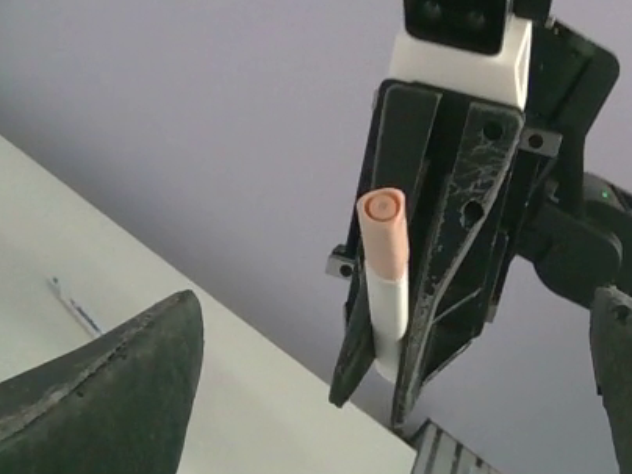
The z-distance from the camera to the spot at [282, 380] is 722 mm.
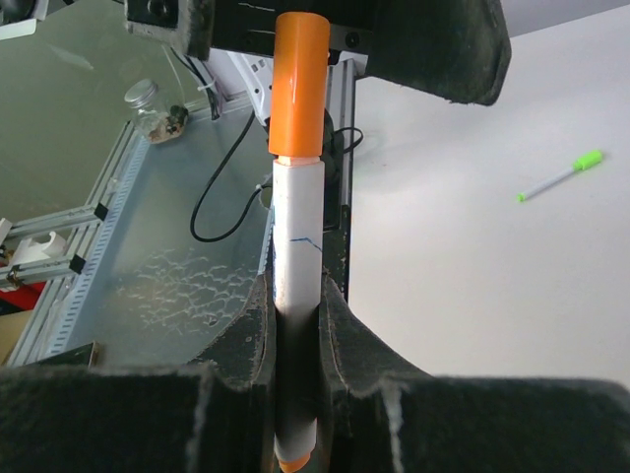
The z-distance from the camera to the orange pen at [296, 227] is 99 mm.
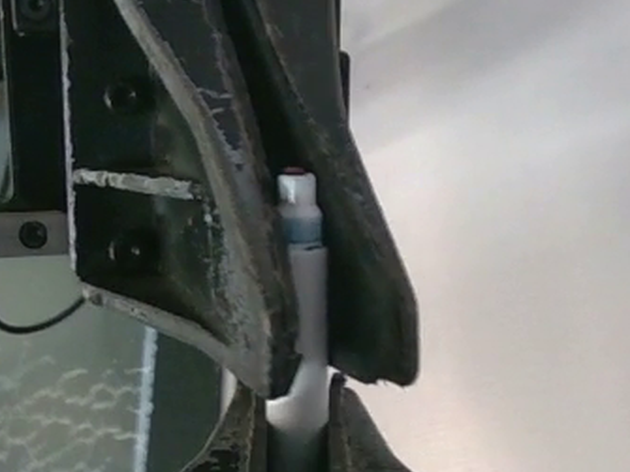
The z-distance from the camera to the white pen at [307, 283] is 109 mm.
